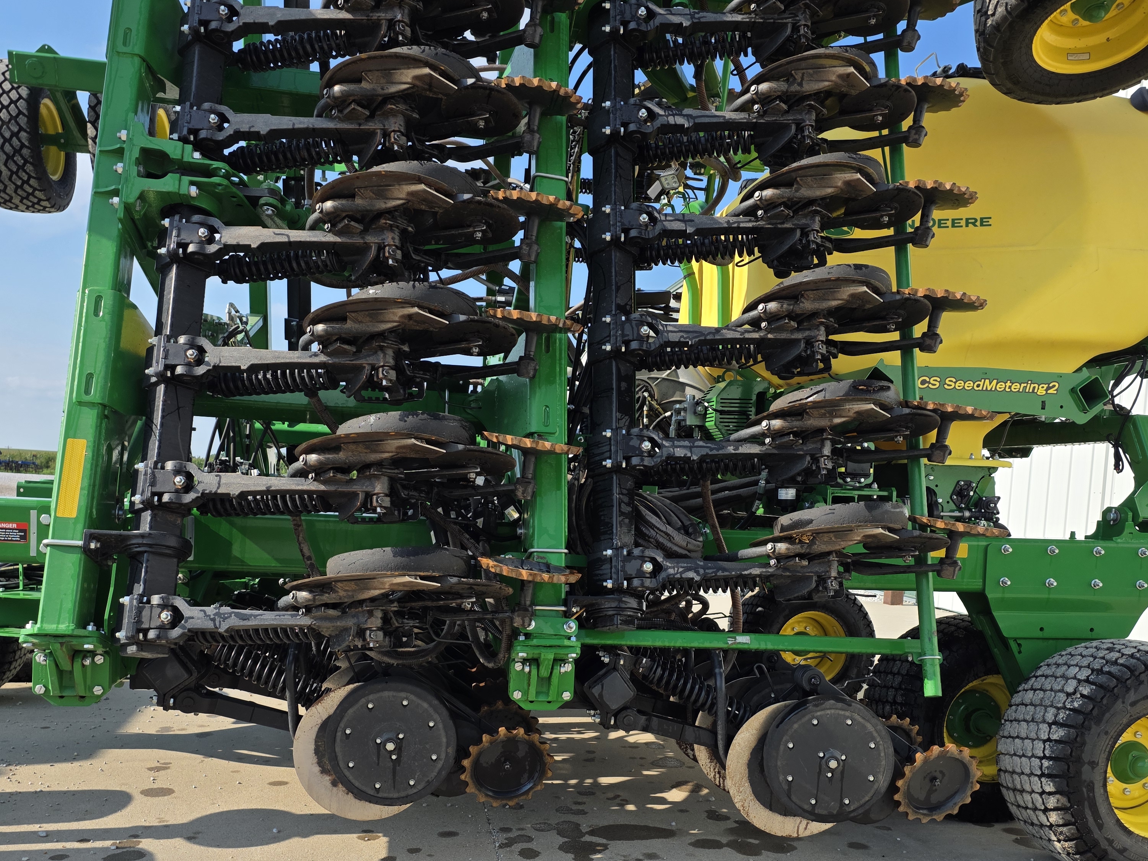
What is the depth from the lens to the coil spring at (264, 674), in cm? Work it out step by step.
Edge pixels: (205, 649), (323, 682)
True size across the view ~ 39.3 cm
Size in pixels = sqrt((323 - 205)**2 + (682 - 649)**2) = 123 px
Focal length ~ 1020 px
Depth = focal length * true size / size in pixels = 1020 * 39.3 / 123 = 325.9 cm
